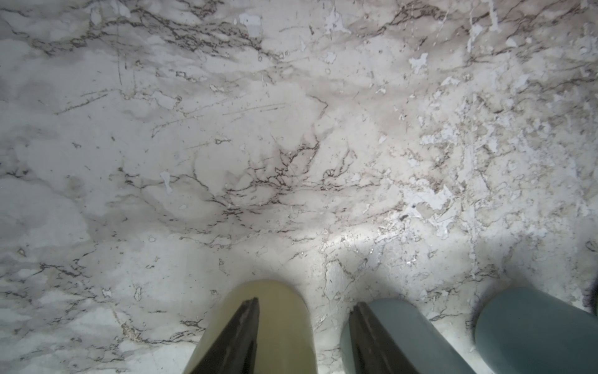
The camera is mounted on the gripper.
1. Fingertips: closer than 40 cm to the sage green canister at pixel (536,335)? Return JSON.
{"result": true}
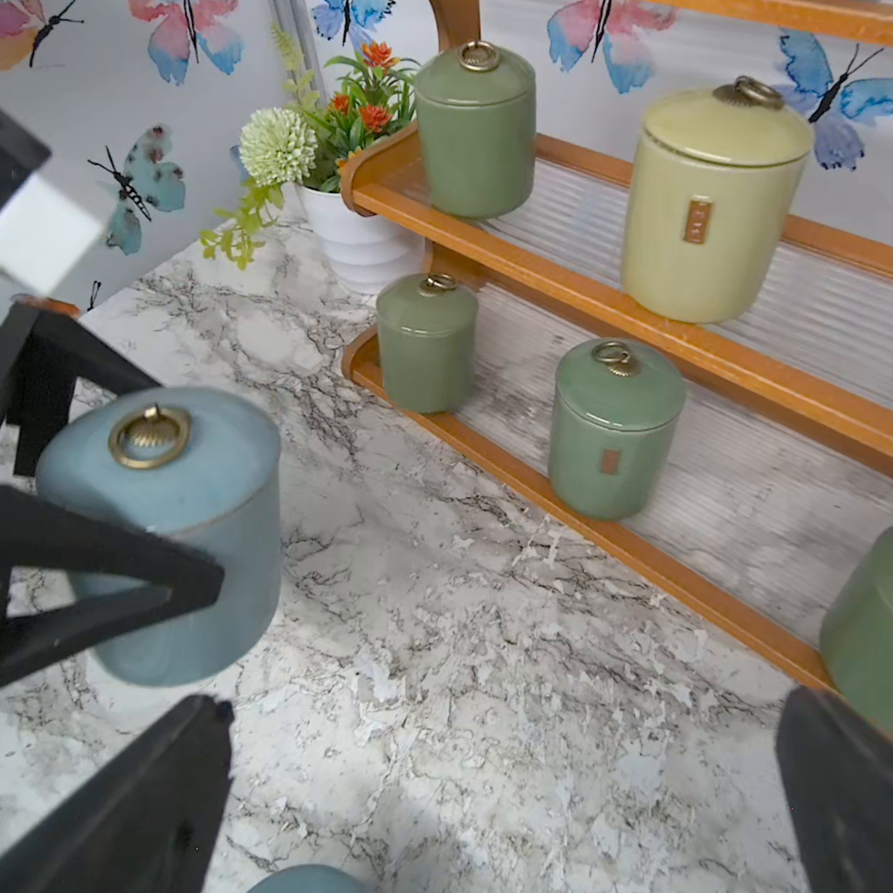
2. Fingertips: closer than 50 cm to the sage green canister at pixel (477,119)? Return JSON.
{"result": true}
